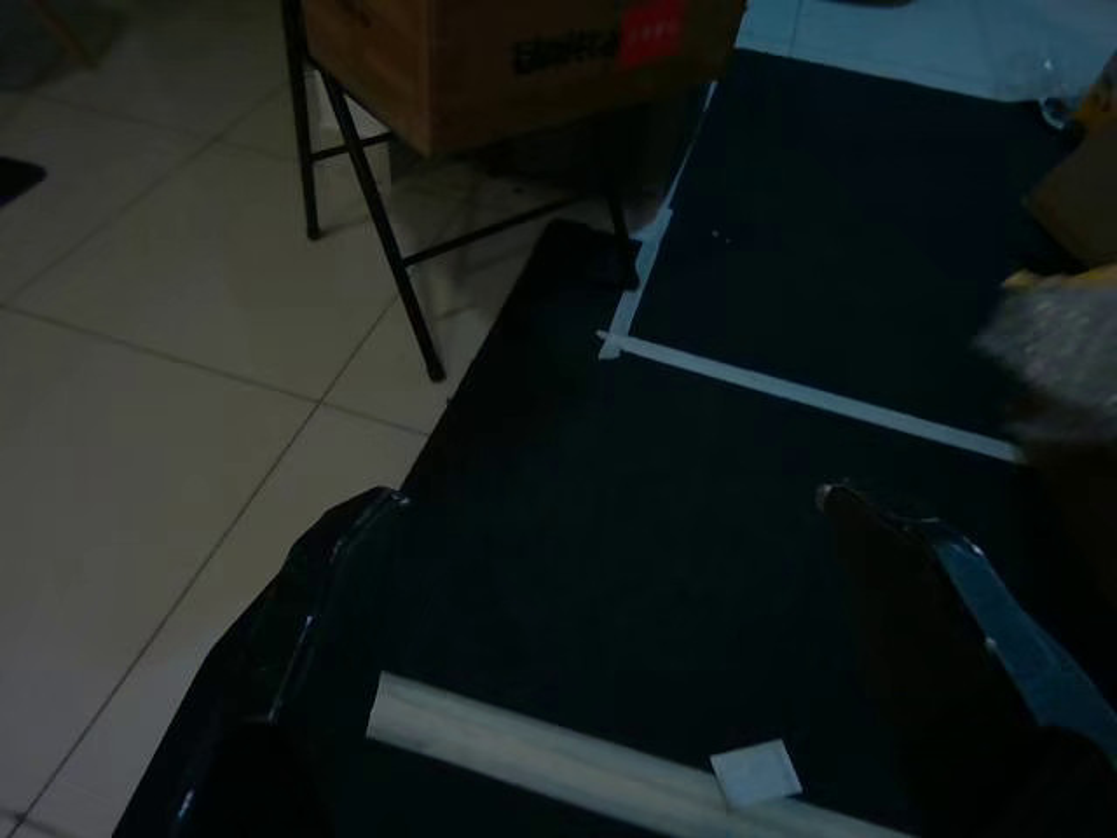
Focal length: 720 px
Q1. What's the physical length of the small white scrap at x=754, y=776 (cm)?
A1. Roughly 8.0 cm

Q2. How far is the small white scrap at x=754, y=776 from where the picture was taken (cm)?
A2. Roughly 72.8 cm

